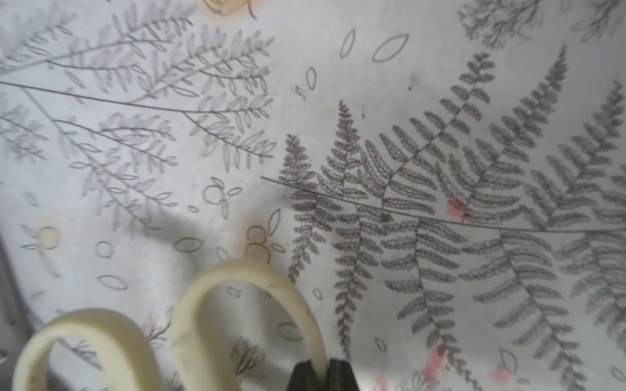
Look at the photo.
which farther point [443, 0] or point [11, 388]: Point [11, 388].
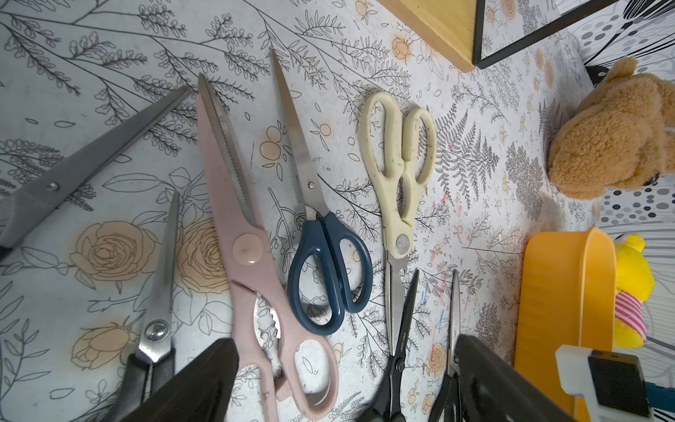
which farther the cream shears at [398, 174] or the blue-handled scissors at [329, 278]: The cream shears.
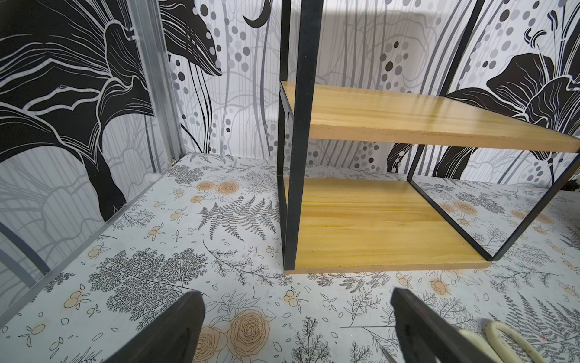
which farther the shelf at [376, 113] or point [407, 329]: The shelf at [376, 113].
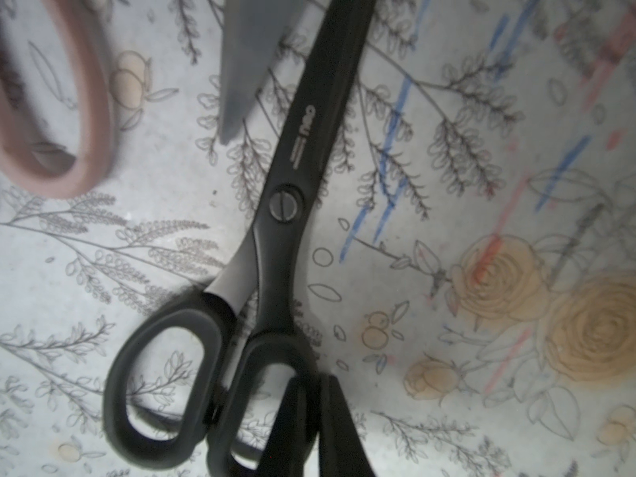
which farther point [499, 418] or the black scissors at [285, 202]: Point [499, 418].
